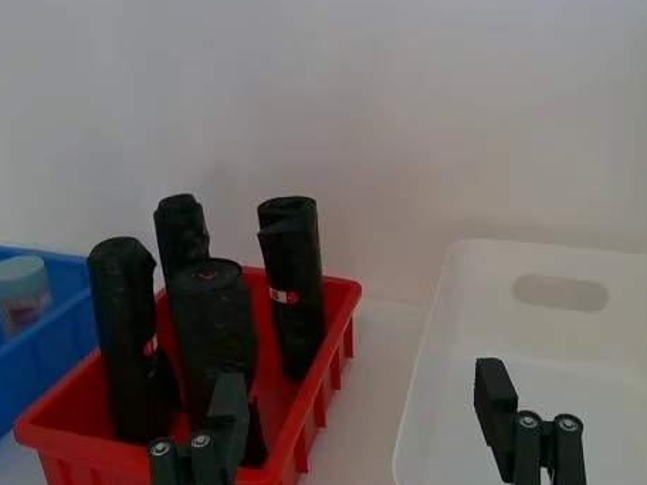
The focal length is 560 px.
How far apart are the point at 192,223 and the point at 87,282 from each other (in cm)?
18.4

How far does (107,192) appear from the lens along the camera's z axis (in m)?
0.693

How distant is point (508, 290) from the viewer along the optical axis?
0.491 m

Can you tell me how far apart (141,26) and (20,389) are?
0.371 metres

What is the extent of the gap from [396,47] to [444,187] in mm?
145

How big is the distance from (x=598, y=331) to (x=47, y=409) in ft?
1.418

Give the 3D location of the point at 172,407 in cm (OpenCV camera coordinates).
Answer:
(-11.6, 12.7, 44.4)

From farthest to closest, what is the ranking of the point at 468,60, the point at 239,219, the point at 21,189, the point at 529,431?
the point at 21,189 → the point at 239,219 → the point at 468,60 → the point at 529,431

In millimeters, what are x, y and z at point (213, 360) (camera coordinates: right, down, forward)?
(-66, 71, 346)

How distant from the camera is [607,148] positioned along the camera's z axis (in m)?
0.483

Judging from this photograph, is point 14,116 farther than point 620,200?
Yes

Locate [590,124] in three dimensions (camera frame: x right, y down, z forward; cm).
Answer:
(23.8, -10.5, 48.0)

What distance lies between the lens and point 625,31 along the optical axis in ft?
1.442

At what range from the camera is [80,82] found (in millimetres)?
637

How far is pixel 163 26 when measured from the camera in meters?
0.577

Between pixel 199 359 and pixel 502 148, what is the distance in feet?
1.106

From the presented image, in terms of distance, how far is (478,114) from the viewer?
1.672 ft

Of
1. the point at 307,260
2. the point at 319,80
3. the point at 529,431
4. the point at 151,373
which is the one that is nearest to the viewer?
the point at 529,431

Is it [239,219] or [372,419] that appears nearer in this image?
[372,419]

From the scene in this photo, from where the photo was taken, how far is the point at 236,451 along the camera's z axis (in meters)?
0.151

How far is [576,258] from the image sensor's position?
1.530 feet

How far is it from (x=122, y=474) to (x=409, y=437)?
16.9cm
